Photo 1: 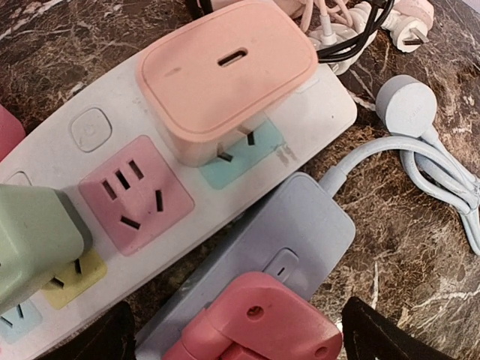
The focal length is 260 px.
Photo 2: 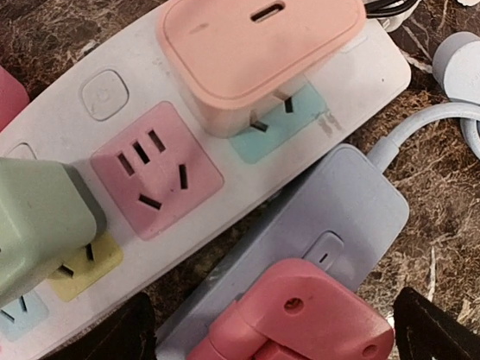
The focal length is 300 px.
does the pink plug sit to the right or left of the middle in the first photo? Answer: left
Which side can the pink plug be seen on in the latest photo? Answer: left
